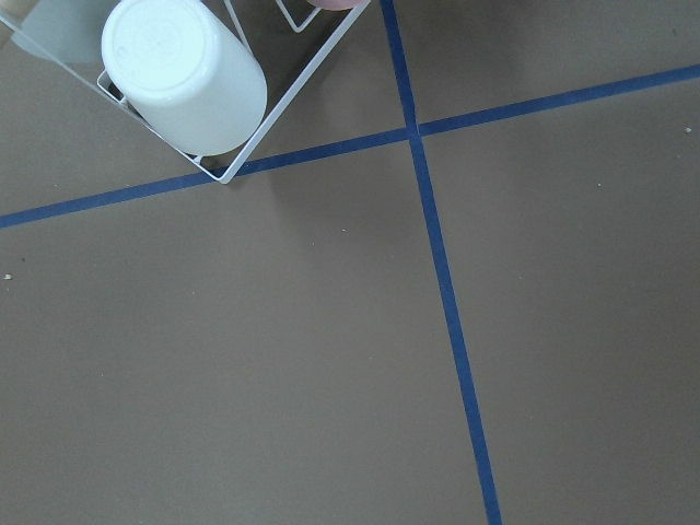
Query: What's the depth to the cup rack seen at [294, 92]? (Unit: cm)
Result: 40.0
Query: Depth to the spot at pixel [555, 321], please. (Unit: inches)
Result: 14.9
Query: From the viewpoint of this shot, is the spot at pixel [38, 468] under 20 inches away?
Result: Yep
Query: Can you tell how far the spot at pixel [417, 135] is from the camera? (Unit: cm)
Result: 39.3
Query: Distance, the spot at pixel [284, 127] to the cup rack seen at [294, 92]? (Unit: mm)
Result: 28
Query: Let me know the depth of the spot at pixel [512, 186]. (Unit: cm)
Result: 38.5
